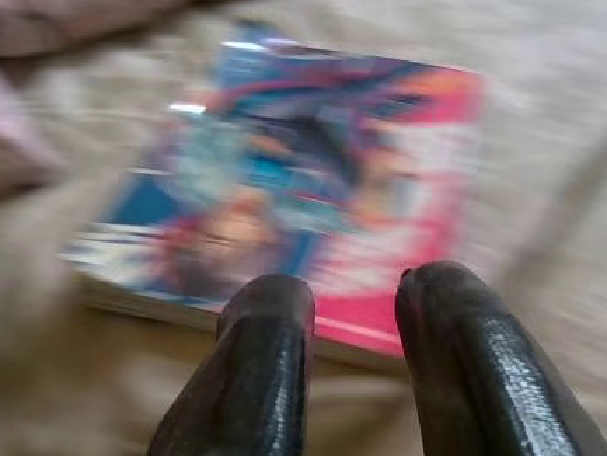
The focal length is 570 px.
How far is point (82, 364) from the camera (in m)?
0.216
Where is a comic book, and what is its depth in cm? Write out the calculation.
Pixel: (321, 166)
Endpoints: (145, 158), (458, 229)
Size in the image = √((458 - 145)² + (229 - 158)²) = 321 px
Physical size ≈ 14.7 cm
Depth = focal length × physical size / size in the image = 570 × 14.7 / 321 = 26.1 cm
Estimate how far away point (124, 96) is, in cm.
31.5
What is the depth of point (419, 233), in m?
0.242
